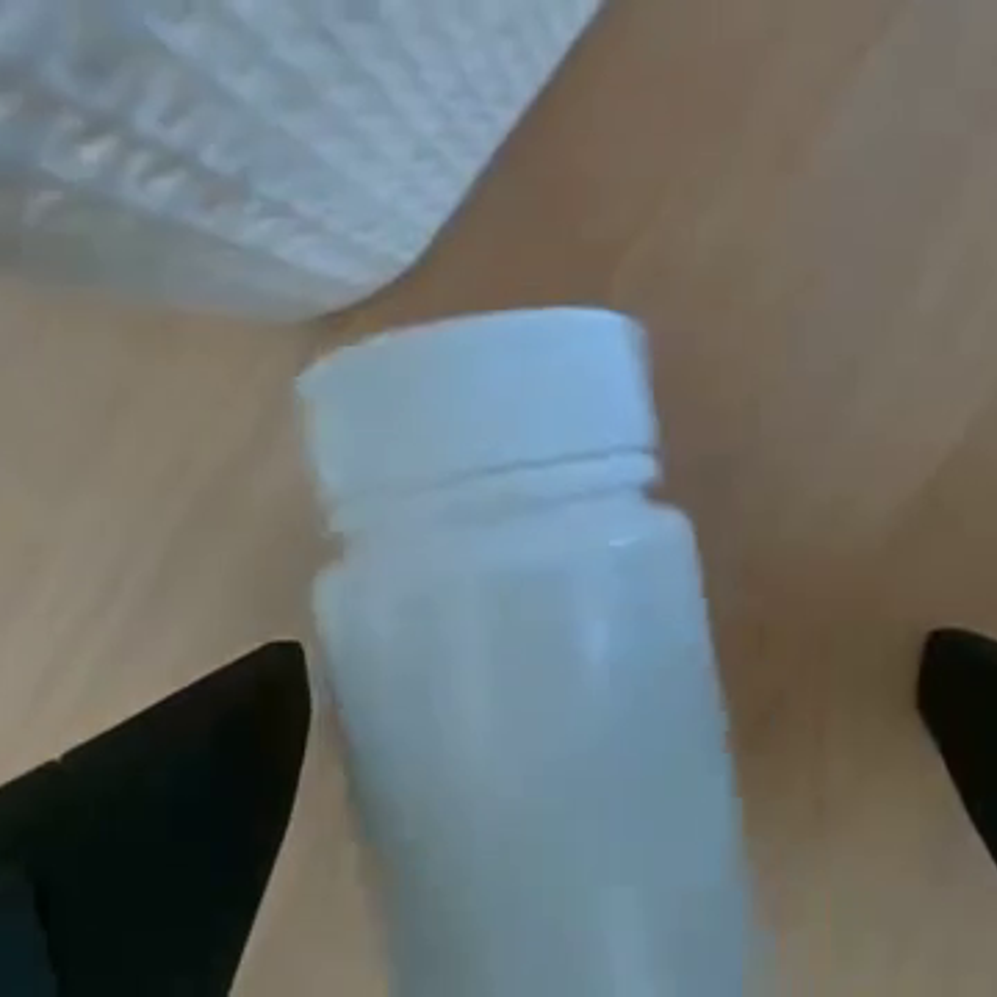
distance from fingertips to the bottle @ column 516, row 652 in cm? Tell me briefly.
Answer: The bottle @ column 516, row 652 is 3.1 centimetres away.
